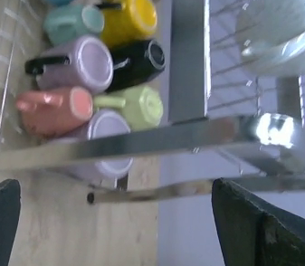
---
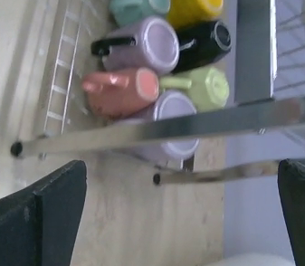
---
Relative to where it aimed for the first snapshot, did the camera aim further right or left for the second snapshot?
left
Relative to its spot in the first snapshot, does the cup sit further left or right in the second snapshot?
right
